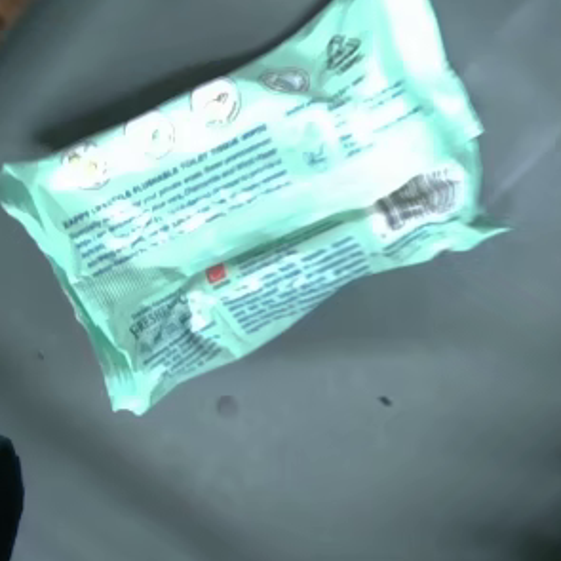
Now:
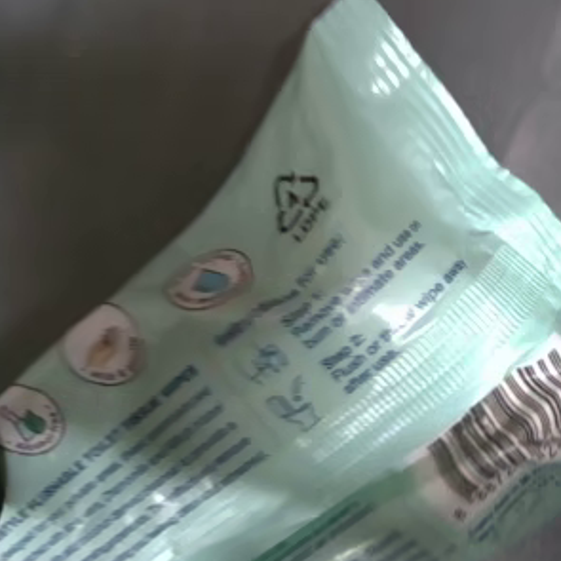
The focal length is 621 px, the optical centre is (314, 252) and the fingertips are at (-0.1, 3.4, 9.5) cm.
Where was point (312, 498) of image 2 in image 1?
[311, 211]
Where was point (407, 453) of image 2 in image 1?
[367, 197]
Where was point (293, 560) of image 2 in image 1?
[289, 245]
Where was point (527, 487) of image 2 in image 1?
[419, 233]
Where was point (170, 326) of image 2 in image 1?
[258, 99]
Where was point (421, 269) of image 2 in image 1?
[399, 104]
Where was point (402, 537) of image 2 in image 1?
[352, 240]
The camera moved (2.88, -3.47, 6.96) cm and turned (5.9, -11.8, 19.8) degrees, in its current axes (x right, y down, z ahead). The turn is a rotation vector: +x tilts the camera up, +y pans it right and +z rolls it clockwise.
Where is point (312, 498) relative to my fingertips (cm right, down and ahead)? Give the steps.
Match in image 1: (311, 211)
Lens distortion: small
Corrected for the turn = (311, 211) rotated by (-5.9, 11.8, -19.8) degrees = (435, 255)
Disparity in y = 255 - 498 = -243 px
Pixels from centre = 255 - 252 = 3 px
Depth = (focal length * move down - pixels from centre * move ahead) / disparity = (621 * (-3.47) - 3 * 6.96) / (-243) = (-2154.87 - 20.88) / (-243) = -2175.75 / (-243) = 9.0 cm
Right of the camera = (x - centre x) * depth / focal length = (312 - 314) * 9.0 / 621 = 0.0 cm
Down from the camera = (y - centre y) * depth / focal length = (498 - 252) * 9.0 / 621 = 3.6 cm
From the fingertips = (right, down, depth) - fingertips = (0.0, 3.6, 9.0) - (-0.1, 3.4, 9.5) = (0.1, 0.2, -0.5) cm
If I closed now, would that point be between the fingertips? yes
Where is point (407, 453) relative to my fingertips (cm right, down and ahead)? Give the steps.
Match in image 1: (367, 197)
Lens distortion: small
Corrected for the turn = (367, 197) rotated by (-5.9, 11.8, -19.8) degrees = (485, 222)
Disparity in y = 222 - 453 = -231 px
Pixels from centre = 222 - 252 = -30 px
Depth = (focal length * move down - pixels from centre * move ahead) / disparity = (621 * (-3.47) - (-30) * 6.96) / (-231) = (-2154.87 - (-208.8)) / (-231) = -1946.07 / (-231) = 8.4 cm
Right of the camera = (x - centre x) * depth / focal length = (407 - 314) * 8.4 / 621 = 1.3 cm
Down from the camera = (y - centre y) * depth / focal length = (453 - 252) * 8.4 / 621 = 2.7 cm
From the fingertips = (right, down, depth) - fingertips = (1.3, 2.7, 8.4) - (-0.1, 3.4, 9.5) = (1.4, -0.7, -1.1) cm
If I closed now, would that point be between the fingertips? maybe
